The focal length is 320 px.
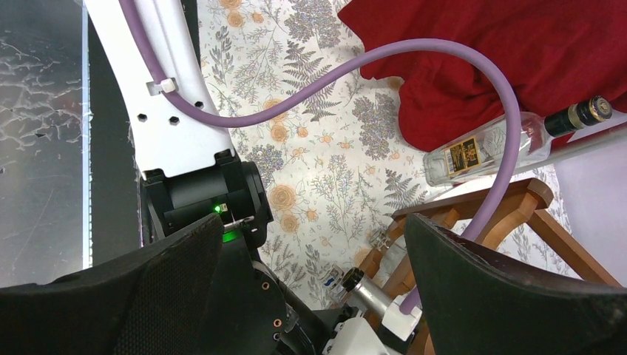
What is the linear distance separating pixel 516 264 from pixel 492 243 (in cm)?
24.9

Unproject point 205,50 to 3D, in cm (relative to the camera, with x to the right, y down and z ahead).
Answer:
(-18.2, -21.3, 52.0)

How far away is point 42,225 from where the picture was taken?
1.343 ft

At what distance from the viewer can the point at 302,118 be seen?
0.54 metres

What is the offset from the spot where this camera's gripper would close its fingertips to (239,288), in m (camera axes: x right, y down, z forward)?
(-0.041, 0.040, 0.024)

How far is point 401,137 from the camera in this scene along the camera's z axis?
23.14 inches

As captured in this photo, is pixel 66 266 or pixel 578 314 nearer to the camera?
pixel 578 314

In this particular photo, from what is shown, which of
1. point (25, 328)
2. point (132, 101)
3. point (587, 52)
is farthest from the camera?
point (587, 52)

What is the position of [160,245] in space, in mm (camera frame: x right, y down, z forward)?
(-50, 21, 103)

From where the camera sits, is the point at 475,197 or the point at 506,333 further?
the point at 475,197

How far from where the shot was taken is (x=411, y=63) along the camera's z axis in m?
0.47

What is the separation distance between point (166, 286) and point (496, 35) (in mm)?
532

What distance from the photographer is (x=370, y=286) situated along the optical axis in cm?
35.3

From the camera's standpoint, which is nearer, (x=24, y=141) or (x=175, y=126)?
(x=175, y=126)

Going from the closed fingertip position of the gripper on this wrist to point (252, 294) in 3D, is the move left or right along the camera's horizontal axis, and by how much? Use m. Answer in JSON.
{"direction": "left", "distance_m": 0.034}

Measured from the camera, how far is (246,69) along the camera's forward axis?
1.750ft

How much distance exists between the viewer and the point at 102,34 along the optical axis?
0.17 metres

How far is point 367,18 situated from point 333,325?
0.38 metres

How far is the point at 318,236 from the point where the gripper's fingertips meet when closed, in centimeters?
36.4

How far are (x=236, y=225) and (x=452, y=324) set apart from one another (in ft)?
0.58

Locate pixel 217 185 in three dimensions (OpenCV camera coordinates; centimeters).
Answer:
(-7.1, 0.3, 22.9)

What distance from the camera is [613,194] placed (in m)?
0.59

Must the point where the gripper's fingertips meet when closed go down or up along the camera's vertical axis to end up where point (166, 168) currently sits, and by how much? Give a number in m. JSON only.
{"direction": "up", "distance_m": 0.026}

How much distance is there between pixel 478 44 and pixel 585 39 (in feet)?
0.45

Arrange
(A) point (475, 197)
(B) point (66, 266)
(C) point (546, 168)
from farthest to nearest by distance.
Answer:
(C) point (546, 168) → (B) point (66, 266) → (A) point (475, 197)

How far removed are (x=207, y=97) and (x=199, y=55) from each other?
365mm

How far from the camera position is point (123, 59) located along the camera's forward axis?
0.18m
